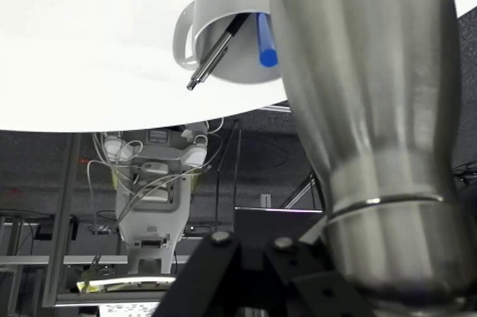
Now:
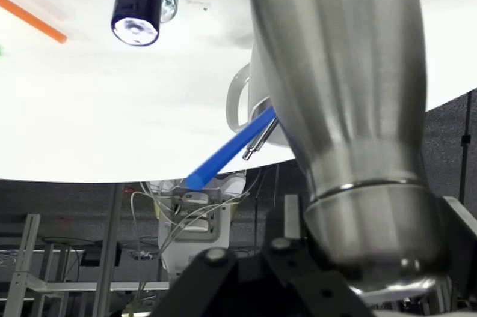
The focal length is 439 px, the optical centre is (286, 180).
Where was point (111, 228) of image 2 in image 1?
[65, 197]
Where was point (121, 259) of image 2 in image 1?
[77, 233]
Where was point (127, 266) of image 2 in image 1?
[84, 240]
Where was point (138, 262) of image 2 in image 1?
[95, 237]
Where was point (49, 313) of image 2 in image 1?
[0, 289]
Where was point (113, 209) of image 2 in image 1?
[67, 178]
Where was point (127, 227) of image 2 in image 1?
[84, 200]
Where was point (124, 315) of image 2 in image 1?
[80, 283]
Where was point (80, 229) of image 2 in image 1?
[33, 202]
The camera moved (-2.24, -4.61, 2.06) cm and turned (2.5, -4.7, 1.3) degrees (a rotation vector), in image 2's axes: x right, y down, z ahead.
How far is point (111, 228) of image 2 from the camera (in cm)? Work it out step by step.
Match in image 1: (65, 197)
Lens distortion: small
Without the rotation = (65, 197) rotated by (-2.5, 4.7, -1.3) degrees = (109, 220)
Disparity in y = 220 - 228 = -8 px, too small to triangulate
Depth by eye ~ 214.0 cm
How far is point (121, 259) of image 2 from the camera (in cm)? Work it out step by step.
Match in image 1: (77, 233)
Lens distortion: small
Without the rotation = (77, 233) rotated by (-2.5, 4.7, -1.3) degrees = (120, 255)
Disparity in y = 255 - 259 = -4 px, too small to triangulate
Depth by eye ~ 459.4 cm
